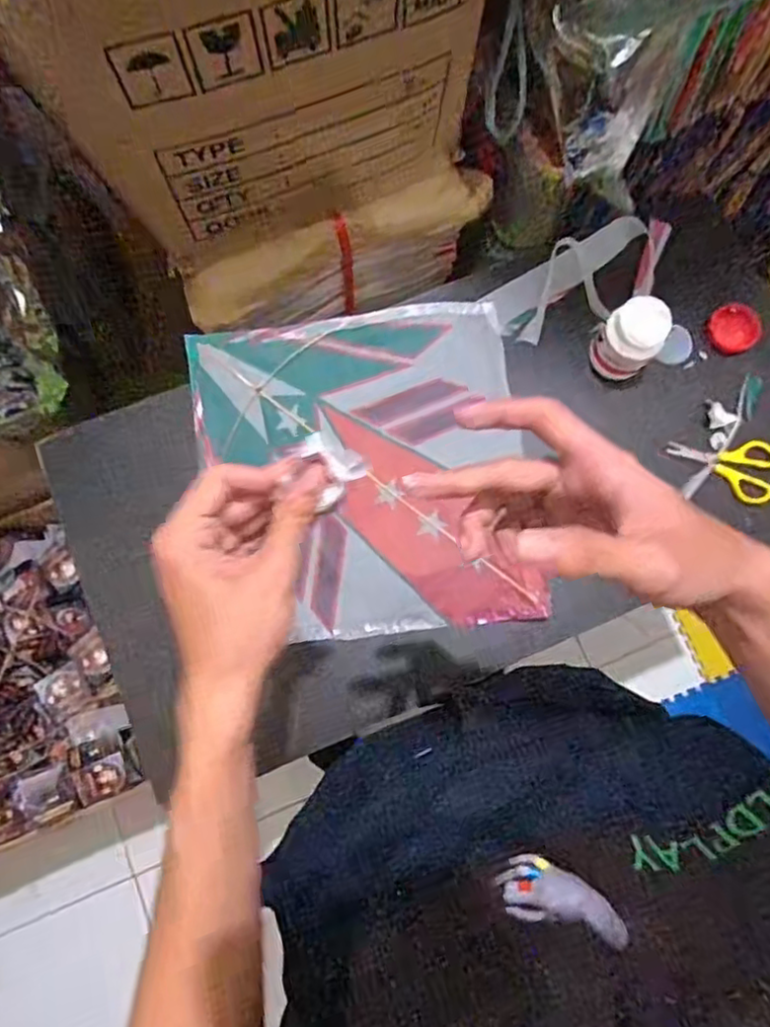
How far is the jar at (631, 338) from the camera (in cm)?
65.4
